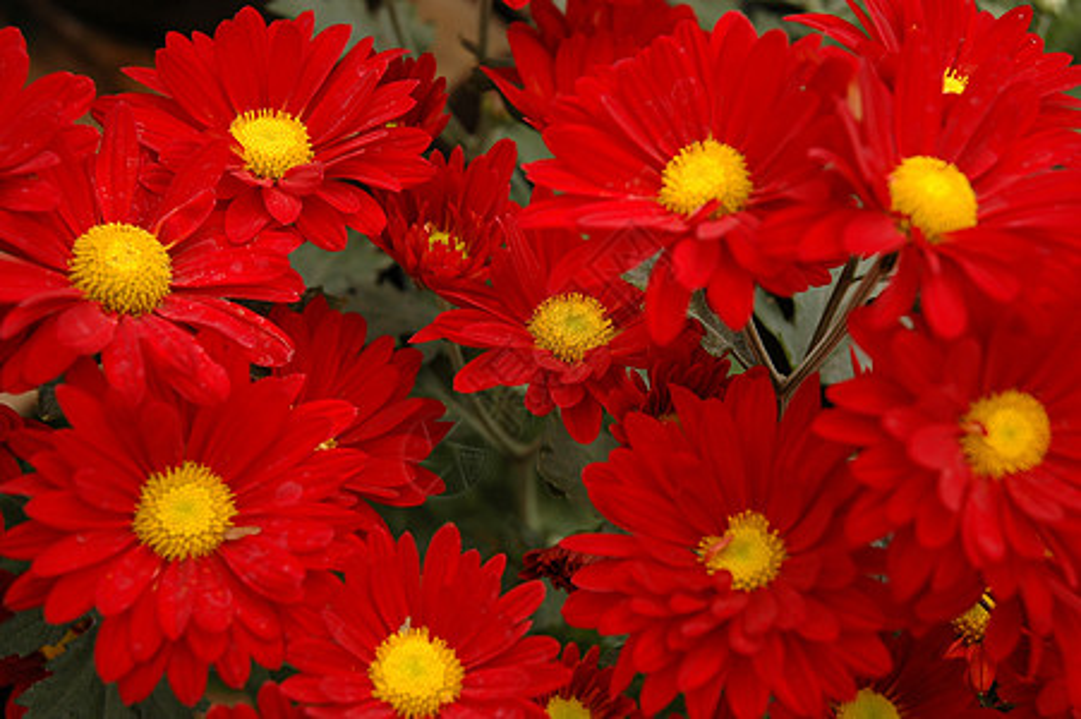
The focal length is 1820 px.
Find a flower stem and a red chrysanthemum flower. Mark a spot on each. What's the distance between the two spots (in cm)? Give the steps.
Flower stem: pixel (832, 331), depth ≈ 35.6 cm
Red chrysanthemum flower: pixel (693, 164), depth ≈ 33.9 cm
Offset across the image ≈ 4.2 cm
Depth offset = 35.6 - 33.9 = 1.7 cm
Distance = √(offset across the image² + depth offset²) = √(4.2² + 1.7²) = 4.5 cm
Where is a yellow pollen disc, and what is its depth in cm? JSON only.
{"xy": [121, 269], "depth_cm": 34.3}
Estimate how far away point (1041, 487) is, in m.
0.314
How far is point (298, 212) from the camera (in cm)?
36.1
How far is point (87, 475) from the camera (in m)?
0.328
